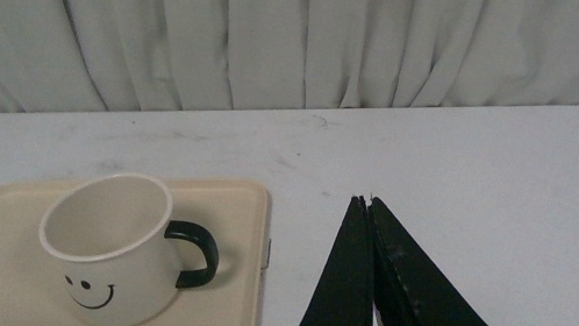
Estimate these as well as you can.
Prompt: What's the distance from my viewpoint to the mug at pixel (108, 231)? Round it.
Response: 41 cm

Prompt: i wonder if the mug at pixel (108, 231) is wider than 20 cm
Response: Nope

